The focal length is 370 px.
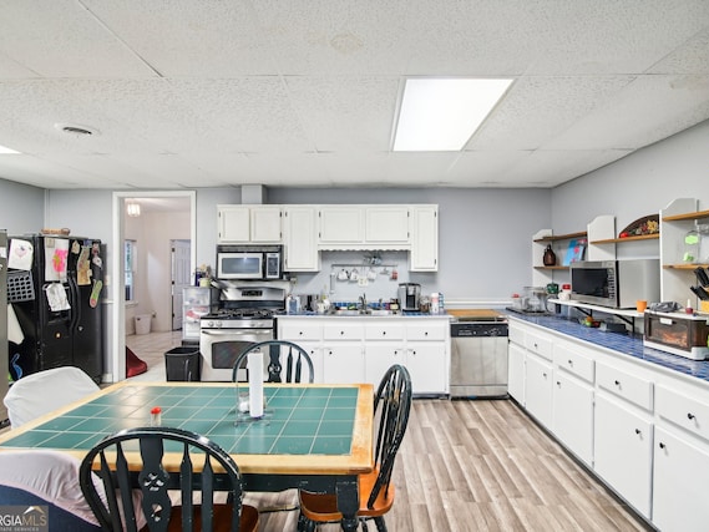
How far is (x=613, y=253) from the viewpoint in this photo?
3.36 metres

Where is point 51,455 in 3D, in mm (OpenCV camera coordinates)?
(-872, 547, 1111)

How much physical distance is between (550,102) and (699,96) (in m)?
0.80

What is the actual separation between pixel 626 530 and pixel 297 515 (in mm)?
1813

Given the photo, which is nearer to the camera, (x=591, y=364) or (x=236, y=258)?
(x=591, y=364)

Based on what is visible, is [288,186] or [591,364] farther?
[288,186]

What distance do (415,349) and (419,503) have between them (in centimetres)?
182

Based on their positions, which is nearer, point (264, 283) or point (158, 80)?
point (158, 80)

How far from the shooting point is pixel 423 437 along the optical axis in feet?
10.1

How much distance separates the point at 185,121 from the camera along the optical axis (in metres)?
2.51

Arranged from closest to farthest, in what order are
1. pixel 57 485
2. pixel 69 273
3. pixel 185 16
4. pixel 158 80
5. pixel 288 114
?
pixel 57 485 → pixel 185 16 → pixel 158 80 → pixel 288 114 → pixel 69 273

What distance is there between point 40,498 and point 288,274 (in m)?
3.59

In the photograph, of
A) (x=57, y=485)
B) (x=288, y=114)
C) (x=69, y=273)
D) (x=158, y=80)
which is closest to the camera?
(x=57, y=485)

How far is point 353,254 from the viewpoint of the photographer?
181 inches

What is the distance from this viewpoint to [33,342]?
3.71 metres

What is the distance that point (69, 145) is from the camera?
3015mm

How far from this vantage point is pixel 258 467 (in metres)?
1.29

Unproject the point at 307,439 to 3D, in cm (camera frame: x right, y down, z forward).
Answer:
(-18, 68, 148)

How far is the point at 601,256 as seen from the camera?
11.2ft

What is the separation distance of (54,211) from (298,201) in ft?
9.93

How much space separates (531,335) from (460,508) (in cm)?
175

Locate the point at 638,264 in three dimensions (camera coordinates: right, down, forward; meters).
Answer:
(2.07, -0.01, 2.65)

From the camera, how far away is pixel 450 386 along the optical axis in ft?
12.9
